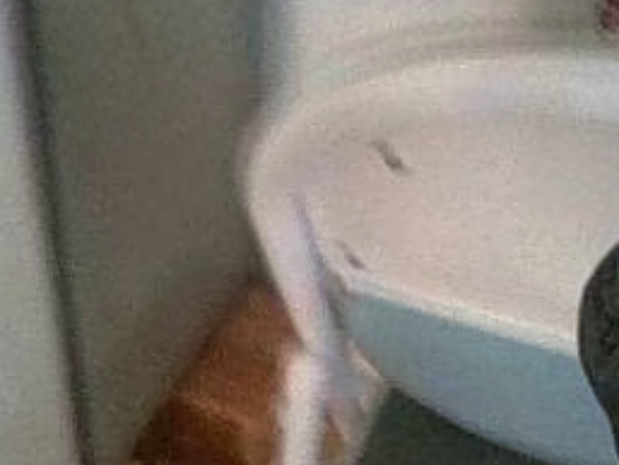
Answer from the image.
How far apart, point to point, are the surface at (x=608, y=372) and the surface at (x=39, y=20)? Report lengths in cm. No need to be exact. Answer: Approximately 54 cm.
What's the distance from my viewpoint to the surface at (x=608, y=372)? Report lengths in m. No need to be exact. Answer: Approximately 0.10 m.
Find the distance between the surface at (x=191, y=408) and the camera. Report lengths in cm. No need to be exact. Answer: Approximately 93 cm.
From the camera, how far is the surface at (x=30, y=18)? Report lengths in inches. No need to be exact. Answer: Approximately 23 in.
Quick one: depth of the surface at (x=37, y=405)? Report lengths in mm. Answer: Approximately 733 mm.
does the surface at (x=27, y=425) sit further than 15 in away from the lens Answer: Yes.
